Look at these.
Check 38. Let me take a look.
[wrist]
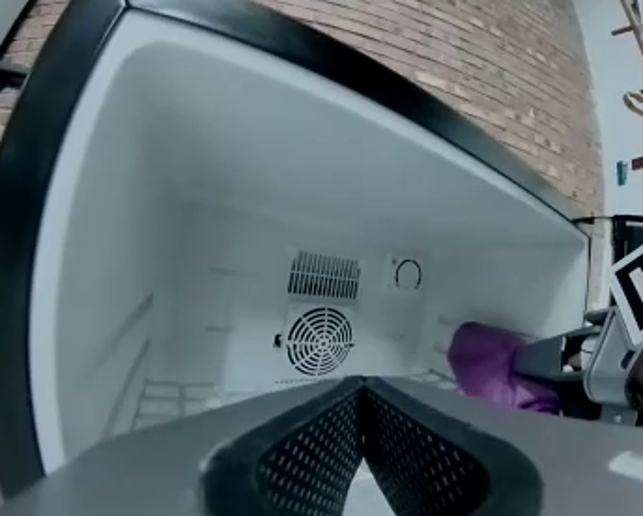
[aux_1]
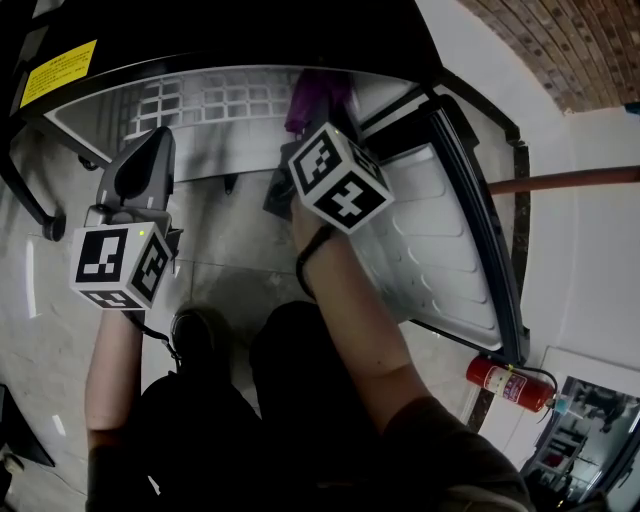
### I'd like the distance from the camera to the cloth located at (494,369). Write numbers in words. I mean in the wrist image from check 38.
Twenty-three centimetres

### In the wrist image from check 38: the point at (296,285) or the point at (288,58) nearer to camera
The point at (288,58)

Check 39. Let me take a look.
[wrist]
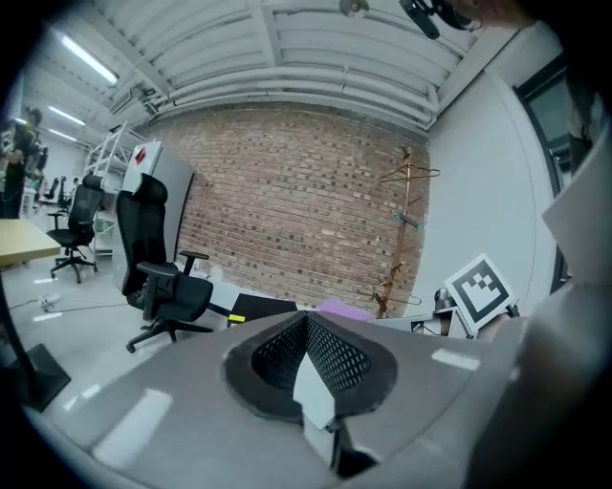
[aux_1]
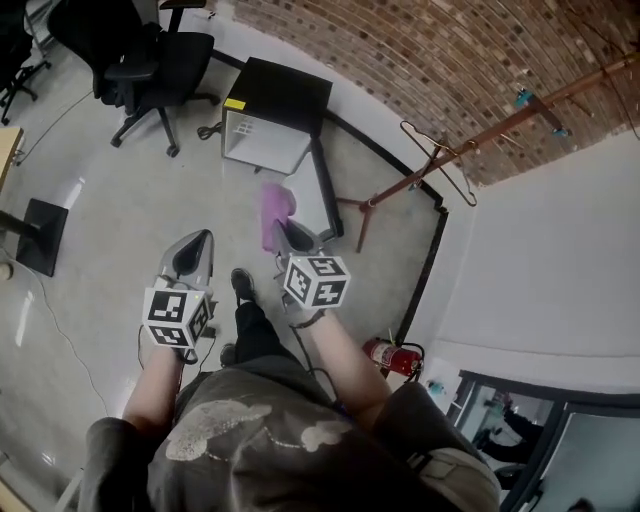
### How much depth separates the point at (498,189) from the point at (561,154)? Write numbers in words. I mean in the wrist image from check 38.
Seventy-three centimetres

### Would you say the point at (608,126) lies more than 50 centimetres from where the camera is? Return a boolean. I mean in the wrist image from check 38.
True

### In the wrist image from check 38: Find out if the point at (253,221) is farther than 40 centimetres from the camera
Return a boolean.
False

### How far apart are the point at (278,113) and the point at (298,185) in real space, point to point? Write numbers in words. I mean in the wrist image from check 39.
Ninety-six centimetres

